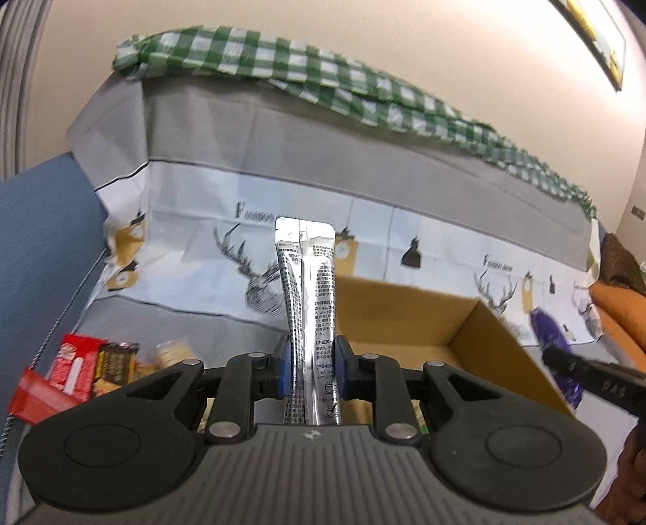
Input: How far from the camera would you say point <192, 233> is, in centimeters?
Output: 49.9
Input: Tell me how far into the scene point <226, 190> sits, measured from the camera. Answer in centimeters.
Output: 50.0
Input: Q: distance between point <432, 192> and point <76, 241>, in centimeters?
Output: 66.5
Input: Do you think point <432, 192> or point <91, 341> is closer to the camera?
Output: point <91, 341>
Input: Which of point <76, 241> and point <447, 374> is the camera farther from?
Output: point <76, 241>
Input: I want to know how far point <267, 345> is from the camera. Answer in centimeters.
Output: 39.8
